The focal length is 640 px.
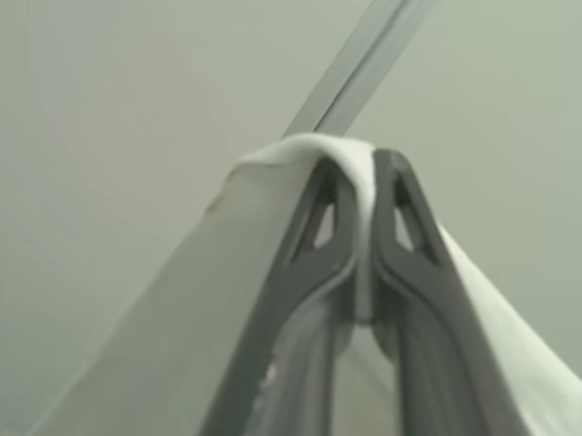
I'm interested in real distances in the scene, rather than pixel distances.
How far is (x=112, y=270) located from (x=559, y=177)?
1.842 feet

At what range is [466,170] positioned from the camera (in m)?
0.742

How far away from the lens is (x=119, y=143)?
0.678m

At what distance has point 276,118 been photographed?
2.183 ft

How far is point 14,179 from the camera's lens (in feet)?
2.186

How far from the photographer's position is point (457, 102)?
70.0 centimetres

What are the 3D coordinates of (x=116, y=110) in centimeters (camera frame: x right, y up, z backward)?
(-18.2, 11.5, -66.7)

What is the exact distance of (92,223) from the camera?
27.84 inches

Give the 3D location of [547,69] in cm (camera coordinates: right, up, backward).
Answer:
(31.1, 17.9, -72.5)

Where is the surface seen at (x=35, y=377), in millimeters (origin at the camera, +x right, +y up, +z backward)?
(-285, -177, -749)

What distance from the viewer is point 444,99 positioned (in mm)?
695

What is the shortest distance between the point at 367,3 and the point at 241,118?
178 millimetres

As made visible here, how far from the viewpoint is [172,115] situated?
66.1 centimetres

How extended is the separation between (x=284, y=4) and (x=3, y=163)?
1.082 ft

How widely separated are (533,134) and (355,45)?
273 mm

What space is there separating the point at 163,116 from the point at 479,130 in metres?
0.362

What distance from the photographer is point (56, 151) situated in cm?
66.8

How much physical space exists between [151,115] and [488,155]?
39.3 cm
